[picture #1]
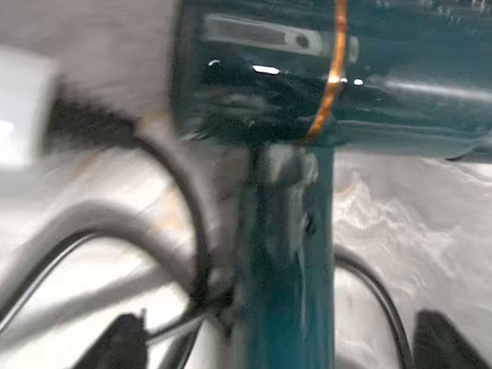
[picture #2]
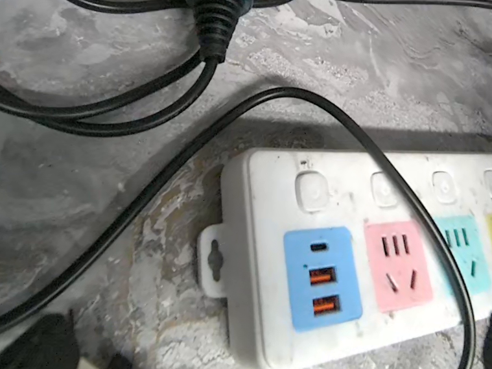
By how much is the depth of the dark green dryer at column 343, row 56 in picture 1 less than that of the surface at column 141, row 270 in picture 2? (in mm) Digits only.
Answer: 53
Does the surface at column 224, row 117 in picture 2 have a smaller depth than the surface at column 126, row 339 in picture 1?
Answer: nope
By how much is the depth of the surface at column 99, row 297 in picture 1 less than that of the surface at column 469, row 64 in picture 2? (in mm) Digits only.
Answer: 145
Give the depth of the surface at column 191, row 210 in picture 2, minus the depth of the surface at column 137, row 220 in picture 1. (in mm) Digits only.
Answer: 33
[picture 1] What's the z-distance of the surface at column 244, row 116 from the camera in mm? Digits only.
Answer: 136
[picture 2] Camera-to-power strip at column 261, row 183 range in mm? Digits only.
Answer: 180
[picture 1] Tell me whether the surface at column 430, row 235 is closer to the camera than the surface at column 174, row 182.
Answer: nope
